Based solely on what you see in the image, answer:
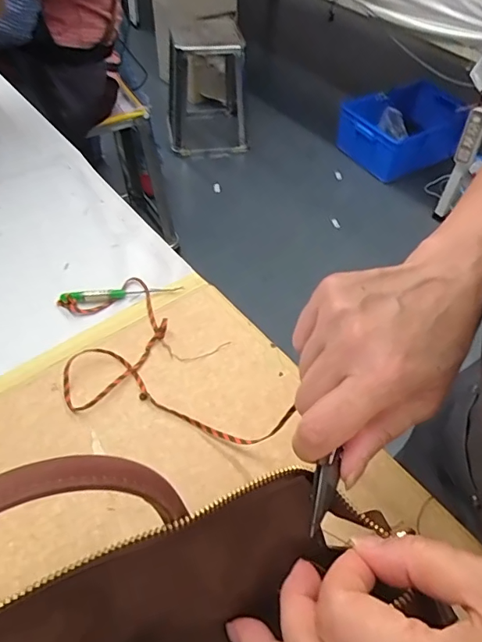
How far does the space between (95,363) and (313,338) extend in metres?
0.273

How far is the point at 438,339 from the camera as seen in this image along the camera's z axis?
23.5cm

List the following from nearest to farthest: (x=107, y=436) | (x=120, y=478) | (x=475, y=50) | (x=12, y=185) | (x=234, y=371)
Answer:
(x=120, y=478)
(x=107, y=436)
(x=234, y=371)
(x=12, y=185)
(x=475, y=50)

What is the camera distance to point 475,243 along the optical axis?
272 millimetres

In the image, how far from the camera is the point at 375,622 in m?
0.154

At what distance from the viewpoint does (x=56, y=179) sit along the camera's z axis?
63.7cm

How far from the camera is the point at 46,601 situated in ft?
0.574

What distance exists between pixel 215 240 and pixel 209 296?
124.2 centimetres

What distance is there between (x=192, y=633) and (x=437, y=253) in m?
0.230

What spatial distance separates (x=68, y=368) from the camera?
450 mm

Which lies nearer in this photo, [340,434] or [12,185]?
[340,434]

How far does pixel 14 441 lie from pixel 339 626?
336 mm

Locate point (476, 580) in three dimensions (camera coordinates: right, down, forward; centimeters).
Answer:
(8.4, 9.3, 17.0)

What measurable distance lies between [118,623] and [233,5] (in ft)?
8.097

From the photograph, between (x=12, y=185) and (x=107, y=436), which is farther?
(x=12, y=185)

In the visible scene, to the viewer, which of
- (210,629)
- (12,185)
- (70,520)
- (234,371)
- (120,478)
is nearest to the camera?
(120,478)

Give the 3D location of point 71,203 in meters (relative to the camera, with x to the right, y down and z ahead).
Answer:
(-0.217, -0.150, 0.609)

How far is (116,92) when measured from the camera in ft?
3.980

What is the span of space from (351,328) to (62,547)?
0.936 ft

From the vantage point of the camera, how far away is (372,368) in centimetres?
22.0

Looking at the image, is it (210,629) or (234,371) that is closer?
(210,629)

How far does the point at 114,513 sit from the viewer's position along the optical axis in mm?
372

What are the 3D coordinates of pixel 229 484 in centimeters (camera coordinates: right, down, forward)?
(-0.9, 13.3, 38.7)
